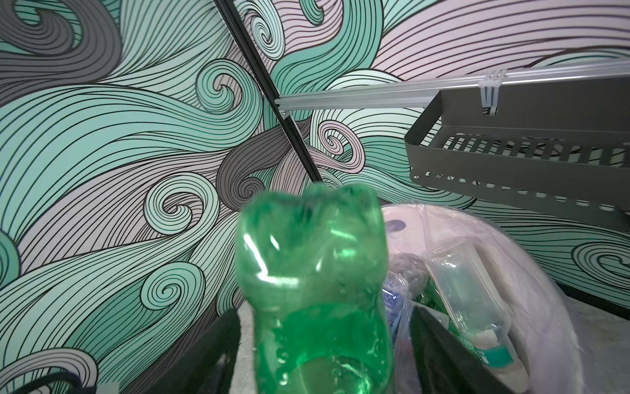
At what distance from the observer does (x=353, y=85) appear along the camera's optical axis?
1.535 ft

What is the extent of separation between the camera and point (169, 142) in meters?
0.530

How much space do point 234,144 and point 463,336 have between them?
2.076 feet

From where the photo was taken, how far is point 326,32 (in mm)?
428

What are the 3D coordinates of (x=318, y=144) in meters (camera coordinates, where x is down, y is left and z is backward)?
(-0.146, 0.016, -0.710)

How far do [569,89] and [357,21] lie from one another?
11.81 inches

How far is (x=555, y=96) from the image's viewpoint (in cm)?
24.4

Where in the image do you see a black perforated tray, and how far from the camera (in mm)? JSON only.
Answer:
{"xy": [512, 163], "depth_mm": 200}

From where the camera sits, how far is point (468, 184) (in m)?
0.251

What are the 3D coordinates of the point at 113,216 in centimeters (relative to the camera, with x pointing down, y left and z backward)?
(4.8, 46.5, -48.8)

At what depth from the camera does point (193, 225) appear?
60.7 centimetres

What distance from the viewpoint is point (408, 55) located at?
1.175 ft

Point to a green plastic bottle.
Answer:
[313,273]

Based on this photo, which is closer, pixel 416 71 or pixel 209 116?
pixel 416 71

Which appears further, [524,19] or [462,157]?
[524,19]

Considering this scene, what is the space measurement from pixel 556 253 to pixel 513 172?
357mm

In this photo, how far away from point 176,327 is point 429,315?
30.85 inches

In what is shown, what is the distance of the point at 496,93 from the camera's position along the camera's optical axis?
0.277 m

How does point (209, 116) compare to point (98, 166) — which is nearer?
point (98, 166)
